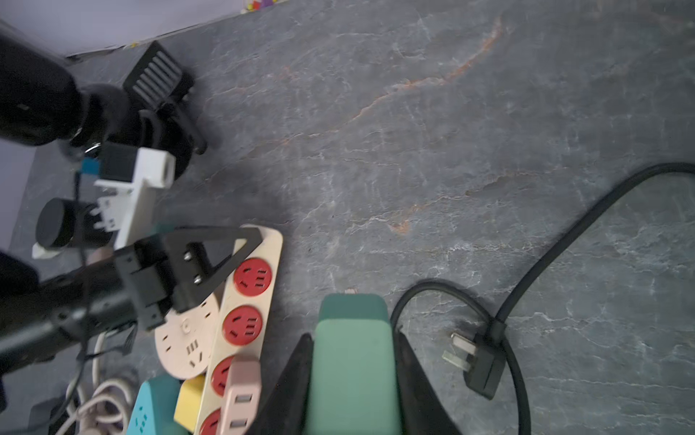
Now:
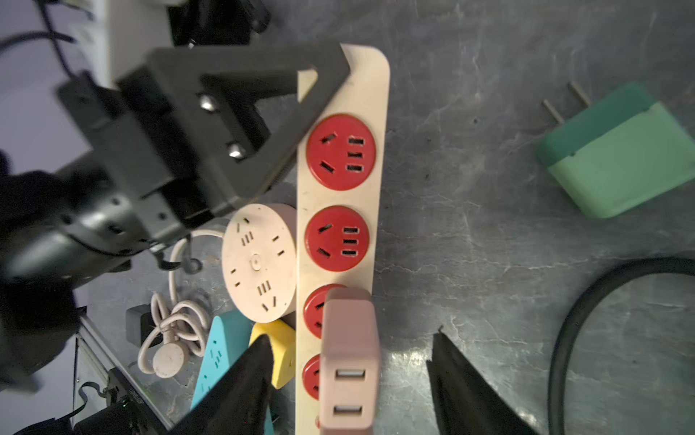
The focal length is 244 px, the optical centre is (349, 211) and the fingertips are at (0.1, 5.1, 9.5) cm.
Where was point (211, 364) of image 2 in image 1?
[135, 431]
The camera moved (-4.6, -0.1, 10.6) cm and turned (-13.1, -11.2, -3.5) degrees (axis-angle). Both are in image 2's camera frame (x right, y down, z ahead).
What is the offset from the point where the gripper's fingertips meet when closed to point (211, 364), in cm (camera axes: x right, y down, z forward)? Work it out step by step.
Match in image 1: (135, 431)
Lens distortion: small, but non-square pixels can throw off triangulation
Depth by eye ≈ 24.6 cm
Right of the camera ≈ -14.0 cm
Down from the camera ≈ 14.4 cm
Offset = (right, down, depth) - fingertips = (-14.0, 14.4, 24.6) - (0.1, 5.1, 9.5) = (-14.1, 9.3, 15.1) cm
Between the fingers? no
